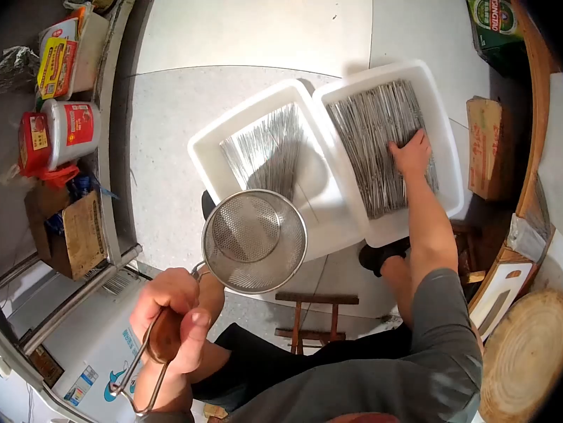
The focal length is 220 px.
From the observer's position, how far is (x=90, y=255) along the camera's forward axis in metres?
0.51

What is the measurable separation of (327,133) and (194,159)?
0.32 meters

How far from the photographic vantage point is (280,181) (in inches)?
23.95

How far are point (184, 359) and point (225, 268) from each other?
30.5 cm

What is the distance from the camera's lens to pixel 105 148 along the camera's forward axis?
0.50 metres

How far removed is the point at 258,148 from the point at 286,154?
8.1 centimetres

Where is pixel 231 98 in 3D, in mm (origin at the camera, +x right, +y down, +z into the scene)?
(-134, -317, 539)

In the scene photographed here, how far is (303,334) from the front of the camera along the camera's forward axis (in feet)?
2.58

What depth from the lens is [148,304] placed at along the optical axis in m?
0.14

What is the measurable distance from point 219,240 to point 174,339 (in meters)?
0.32

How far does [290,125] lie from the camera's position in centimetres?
54.9

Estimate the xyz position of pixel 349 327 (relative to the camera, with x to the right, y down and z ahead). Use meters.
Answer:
(0.302, 0.500, 0.813)

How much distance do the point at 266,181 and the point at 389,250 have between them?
0.41 metres

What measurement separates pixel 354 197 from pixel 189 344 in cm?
45.2

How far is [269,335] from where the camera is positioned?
0.86 metres

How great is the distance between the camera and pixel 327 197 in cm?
60.5

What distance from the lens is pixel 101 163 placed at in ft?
1.61

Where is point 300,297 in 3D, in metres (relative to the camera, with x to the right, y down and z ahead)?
(0.073, 0.313, 0.751)
